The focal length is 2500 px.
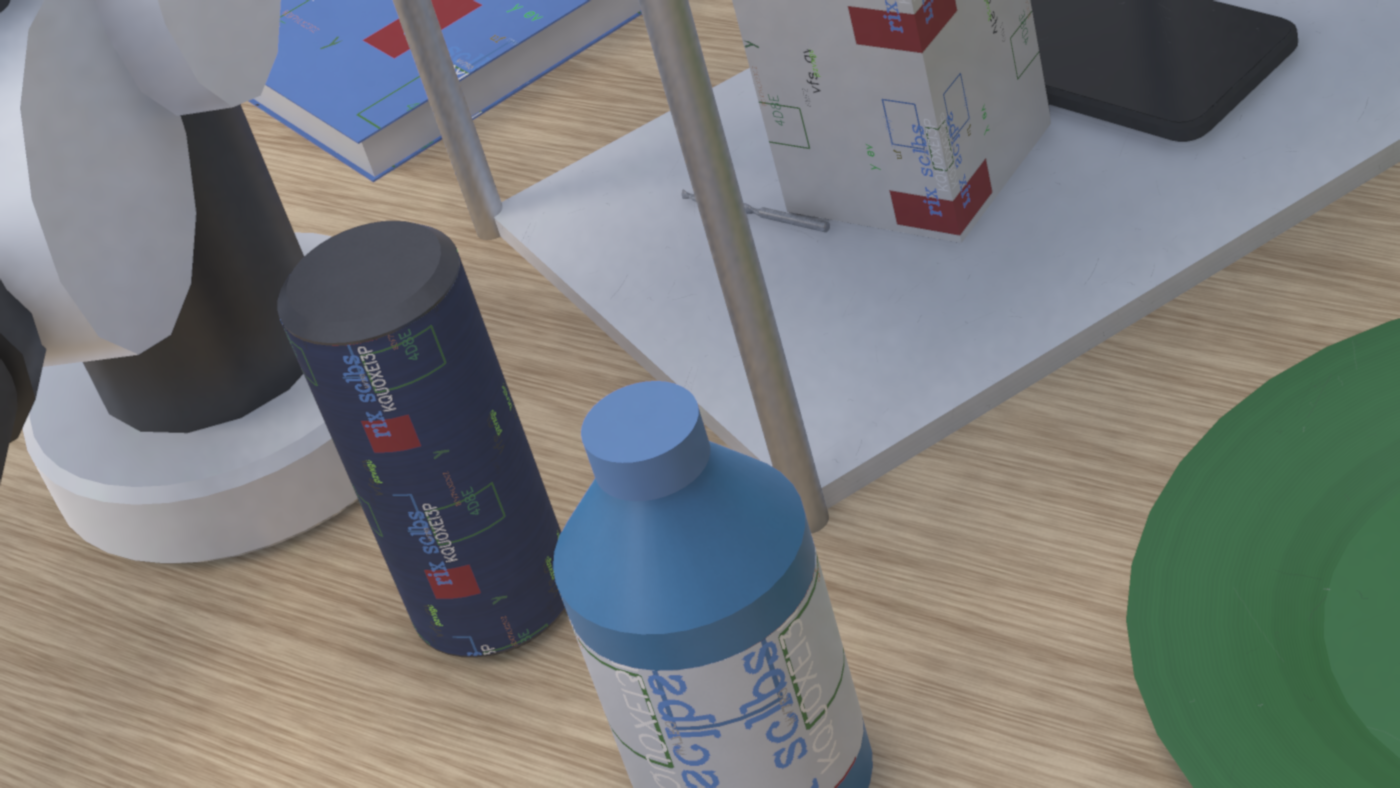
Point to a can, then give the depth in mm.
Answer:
(427, 433), 701 mm

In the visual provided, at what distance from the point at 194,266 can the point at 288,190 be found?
206 millimetres

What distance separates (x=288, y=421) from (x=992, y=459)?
9.04 inches

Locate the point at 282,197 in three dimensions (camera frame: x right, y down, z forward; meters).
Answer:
(-0.165, -0.078, 0.987)

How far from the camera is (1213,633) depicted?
2.248ft

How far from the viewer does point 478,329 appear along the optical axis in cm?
70.5

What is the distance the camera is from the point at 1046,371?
0.800 metres

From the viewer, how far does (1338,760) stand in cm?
64.7

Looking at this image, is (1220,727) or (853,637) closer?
(1220,727)

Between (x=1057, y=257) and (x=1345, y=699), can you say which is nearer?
(x=1345, y=699)

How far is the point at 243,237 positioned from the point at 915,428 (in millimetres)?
223

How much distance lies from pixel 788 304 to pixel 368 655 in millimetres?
187

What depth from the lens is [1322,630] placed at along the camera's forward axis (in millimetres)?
688

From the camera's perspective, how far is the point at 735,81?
958 millimetres

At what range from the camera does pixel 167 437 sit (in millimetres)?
826

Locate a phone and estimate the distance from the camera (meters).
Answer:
[1157, 60], 0.889 meters

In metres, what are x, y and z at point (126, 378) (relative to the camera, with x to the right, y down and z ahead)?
(-0.187, -0.005, 0.815)

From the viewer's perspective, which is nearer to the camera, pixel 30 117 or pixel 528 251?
pixel 30 117

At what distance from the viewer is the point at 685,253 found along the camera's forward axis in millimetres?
881
